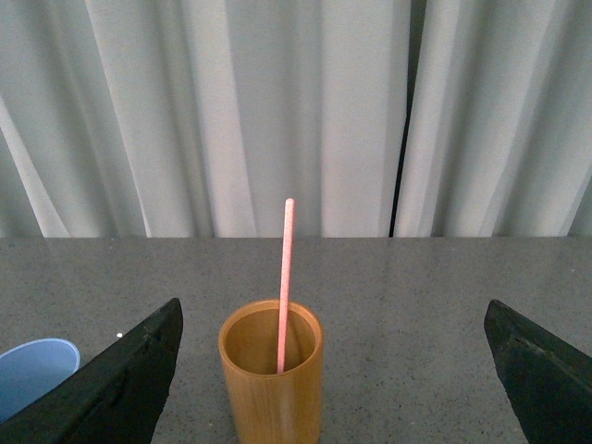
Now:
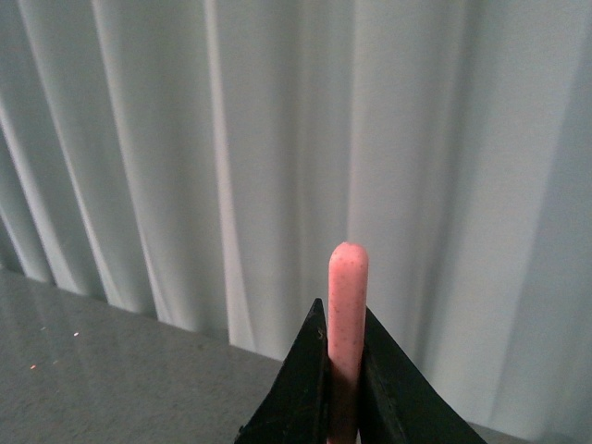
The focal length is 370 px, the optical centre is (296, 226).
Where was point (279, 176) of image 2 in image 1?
[40, 51]
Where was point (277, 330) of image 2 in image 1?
[82, 207]
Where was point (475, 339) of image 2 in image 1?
[228, 170]
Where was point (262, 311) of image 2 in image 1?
[61, 190]
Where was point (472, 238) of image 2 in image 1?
[204, 87]
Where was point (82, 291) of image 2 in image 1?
out of view
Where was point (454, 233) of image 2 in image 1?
[196, 88]
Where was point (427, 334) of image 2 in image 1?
[203, 182]
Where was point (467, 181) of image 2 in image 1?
[192, 42]
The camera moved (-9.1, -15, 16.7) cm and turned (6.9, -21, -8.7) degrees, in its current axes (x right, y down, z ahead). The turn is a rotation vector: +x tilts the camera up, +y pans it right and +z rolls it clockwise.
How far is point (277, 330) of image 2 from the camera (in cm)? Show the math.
Same point in image 1: (82, 207)
Lens distortion: small
Corrected for the turn = (82, 207) rotated by (-6.9, 21, 8.7) degrees = (238, 233)
Parallax in y = 233 - 330 = -97 px
Pixels from centre = 233 - 226 = 7 px
Depth = (focal length × move down - pixels from centre × move ahead) / parallax = (370 × (-15) - 7 × 16.7) / (-97) = (-5550 - 116.9) / (-97) = -5666.9 / (-97) = 58.4 cm
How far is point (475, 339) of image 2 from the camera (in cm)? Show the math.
Same point in image 1: (228, 170)
Lens distortion: small
Corrected for the turn = (228, 170) rotated by (-6.9, 21, 8.7) degrees = (371, 216)
Parallax in y = 216 - 339 = -123 px
Pixels from centre = 216 - 226 = -10 px
Depth = (focal length × move down - pixels from centre × move ahead) / parallax = (370 × (-15) - (-10) × 16.7) / (-123) = (-5550 - (-167)) / (-123) = -5383 / (-123) = 43.8 cm
